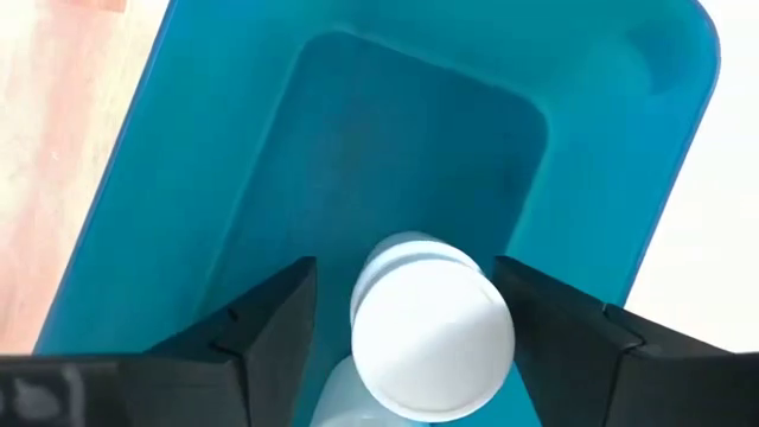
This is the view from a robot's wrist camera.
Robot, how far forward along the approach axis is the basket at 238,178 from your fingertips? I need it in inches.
2.2 inches

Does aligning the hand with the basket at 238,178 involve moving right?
No

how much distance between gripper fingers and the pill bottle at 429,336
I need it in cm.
2.6 centimetres

